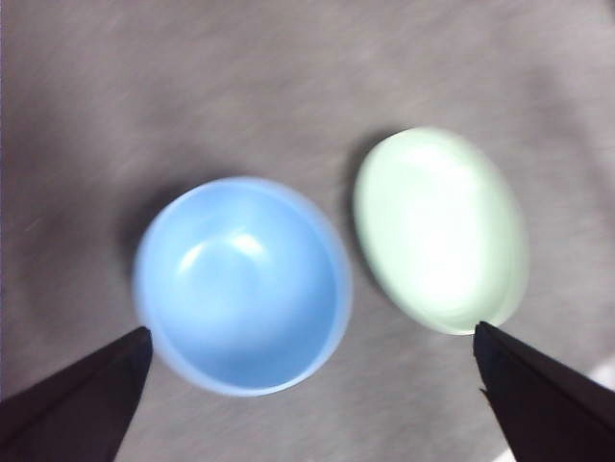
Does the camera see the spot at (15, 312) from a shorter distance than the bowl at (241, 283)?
yes
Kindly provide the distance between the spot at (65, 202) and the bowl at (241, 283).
approximately 128 millimetres
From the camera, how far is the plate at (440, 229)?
approximately 442 millimetres
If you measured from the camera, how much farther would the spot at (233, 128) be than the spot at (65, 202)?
approximately 73 millimetres
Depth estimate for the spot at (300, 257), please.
approximately 332 millimetres
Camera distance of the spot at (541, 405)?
approximately 91 millimetres
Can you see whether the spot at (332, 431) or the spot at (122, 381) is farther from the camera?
the spot at (332, 431)
